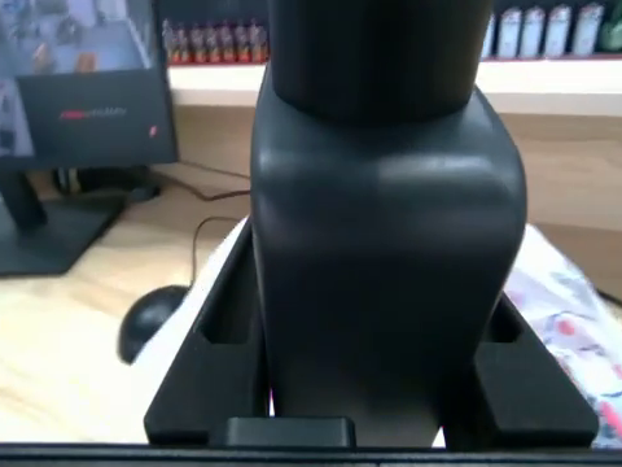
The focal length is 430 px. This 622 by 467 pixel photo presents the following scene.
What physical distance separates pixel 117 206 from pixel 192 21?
183.5cm

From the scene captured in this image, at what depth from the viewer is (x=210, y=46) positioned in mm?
1924

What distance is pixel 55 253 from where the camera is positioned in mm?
522

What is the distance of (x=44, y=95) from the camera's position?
0.477 metres

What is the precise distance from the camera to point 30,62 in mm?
467

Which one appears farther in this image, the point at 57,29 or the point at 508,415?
the point at 57,29

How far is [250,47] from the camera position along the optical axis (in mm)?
1918

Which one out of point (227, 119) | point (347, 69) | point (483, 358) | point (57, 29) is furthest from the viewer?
point (227, 119)

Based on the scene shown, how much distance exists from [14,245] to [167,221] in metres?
0.191

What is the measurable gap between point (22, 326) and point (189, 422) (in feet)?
1.508

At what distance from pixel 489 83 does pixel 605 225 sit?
239 mm

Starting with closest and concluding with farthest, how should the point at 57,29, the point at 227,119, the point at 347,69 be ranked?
the point at 347,69 → the point at 57,29 → the point at 227,119

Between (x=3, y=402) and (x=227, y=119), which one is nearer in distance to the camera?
(x=3, y=402)

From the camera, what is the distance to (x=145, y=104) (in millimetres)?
476

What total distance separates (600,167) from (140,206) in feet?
1.964

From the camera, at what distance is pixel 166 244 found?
54.0 centimetres

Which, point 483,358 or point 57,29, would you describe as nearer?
point 483,358

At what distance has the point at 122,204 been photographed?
620 mm

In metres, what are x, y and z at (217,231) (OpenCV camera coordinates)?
(-0.123, -0.002, 0.557)

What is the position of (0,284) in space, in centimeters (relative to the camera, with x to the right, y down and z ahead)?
(-36.0, 6.0, 49.4)

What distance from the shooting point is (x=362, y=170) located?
0.057 meters

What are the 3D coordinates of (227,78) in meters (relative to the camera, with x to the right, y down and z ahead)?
(-0.098, -0.182, 0.501)

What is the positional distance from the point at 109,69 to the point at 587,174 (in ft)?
1.774
